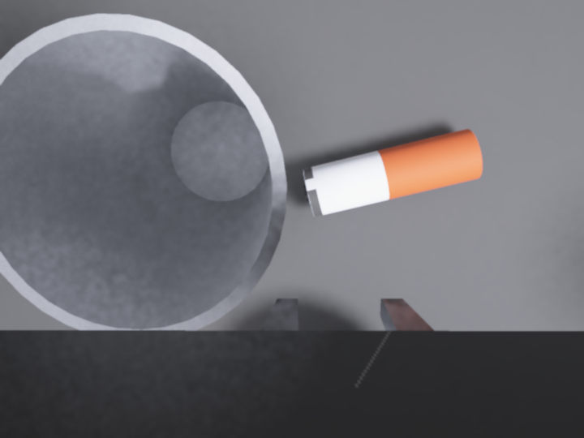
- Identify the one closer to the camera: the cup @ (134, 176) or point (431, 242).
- The cup @ (134, 176).
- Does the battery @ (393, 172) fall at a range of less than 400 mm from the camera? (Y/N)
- Y.
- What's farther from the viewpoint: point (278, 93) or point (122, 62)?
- Point (278, 93).
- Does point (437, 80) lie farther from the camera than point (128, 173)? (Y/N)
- Y.
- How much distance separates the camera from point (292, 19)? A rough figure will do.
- Approx. 186 mm.
